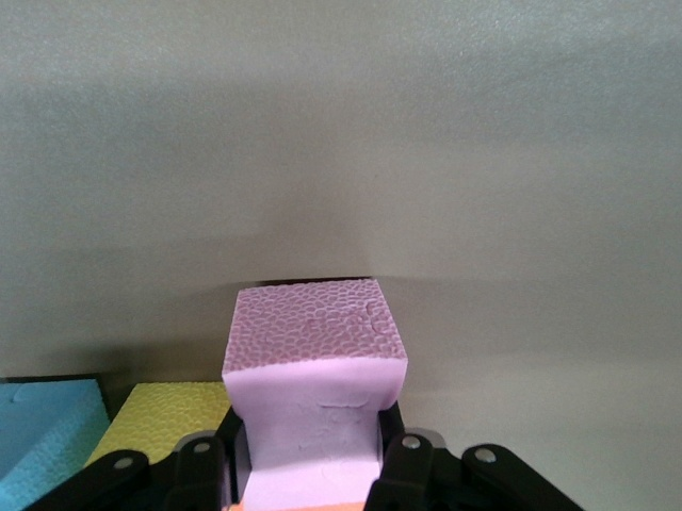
Which lies at a shorter distance from the camera: the surface at (318,431) or the surface at (661,135)? Reply in plain English.
Answer: Going with the surface at (318,431).
Can you tell how far the surface at (21,371) is from the camera? Reply in plain English.
Answer: 20.5 cm from the camera.
Is it the case that the surface at (147,408) lies farther from the camera than the surface at (311,490)? Return a boolean.
Answer: True
Find the distance between the surface at (472,228) and the camera. Reply in plain English.
Answer: The surface at (472,228) sits about 17.7 cm away.
Find the depth of the surface at (110,274). Reply in plain English.
Answer: It's 18.4 cm away.
